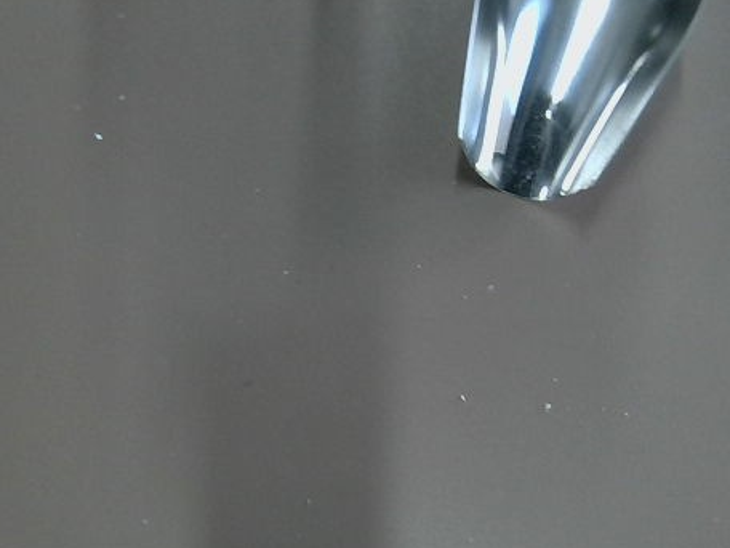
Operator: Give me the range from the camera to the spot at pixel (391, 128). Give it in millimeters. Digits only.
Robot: 372
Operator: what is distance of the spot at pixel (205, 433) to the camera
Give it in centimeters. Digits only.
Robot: 37.0
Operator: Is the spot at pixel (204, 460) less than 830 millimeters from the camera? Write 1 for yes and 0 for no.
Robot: 1
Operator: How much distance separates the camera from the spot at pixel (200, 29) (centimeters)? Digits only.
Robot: 38.6
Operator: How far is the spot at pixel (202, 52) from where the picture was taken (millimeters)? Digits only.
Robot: 385
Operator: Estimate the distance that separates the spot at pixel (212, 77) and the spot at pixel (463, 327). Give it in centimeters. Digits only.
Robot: 18.0
